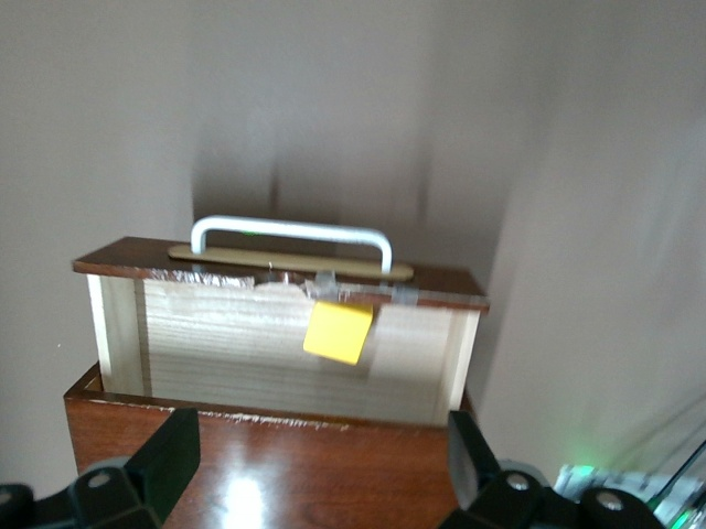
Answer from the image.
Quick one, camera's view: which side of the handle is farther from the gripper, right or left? left
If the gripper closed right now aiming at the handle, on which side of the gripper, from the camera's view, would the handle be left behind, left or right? left
